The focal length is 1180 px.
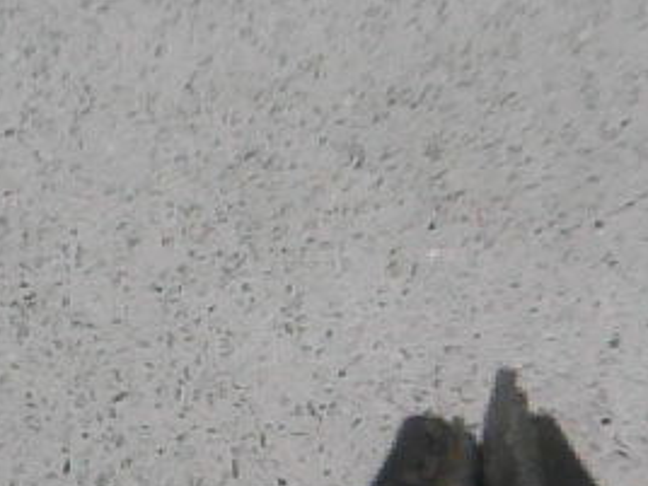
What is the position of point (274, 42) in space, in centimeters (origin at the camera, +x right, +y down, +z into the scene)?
(-1.4, -5.6, 33.5)

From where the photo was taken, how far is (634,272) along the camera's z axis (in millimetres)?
270

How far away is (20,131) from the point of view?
33.3 centimetres

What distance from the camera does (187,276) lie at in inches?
11.57

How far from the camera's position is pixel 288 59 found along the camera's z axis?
1.084 feet

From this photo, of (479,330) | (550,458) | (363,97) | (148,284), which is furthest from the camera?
(363,97)

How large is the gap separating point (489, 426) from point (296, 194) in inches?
6.90

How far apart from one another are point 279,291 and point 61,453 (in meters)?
0.060

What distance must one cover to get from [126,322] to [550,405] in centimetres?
10.2

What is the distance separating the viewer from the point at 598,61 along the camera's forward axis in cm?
30.9

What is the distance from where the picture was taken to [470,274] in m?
0.278

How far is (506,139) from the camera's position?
30.0cm

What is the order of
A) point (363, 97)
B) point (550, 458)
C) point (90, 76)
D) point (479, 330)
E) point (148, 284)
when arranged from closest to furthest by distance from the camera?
1. point (550, 458)
2. point (479, 330)
3. point (148, 284)
4. point (363, 97)
5. point (90, 76)

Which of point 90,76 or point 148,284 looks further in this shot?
point 90,76

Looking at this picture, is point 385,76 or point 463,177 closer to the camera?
point 463,177

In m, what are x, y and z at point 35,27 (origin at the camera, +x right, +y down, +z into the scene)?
(-0.082, -0.062, 0.356)

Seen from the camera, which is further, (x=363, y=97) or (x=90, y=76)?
(x=90, y=76)

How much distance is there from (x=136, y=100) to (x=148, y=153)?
2.0 centimetres

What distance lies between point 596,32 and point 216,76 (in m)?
0.105

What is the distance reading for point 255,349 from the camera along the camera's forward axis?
278 mm

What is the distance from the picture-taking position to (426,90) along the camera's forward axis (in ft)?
1.032

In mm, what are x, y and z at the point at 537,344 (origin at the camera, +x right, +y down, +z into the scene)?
(48, 23, 264)

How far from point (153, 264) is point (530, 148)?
0.098 m
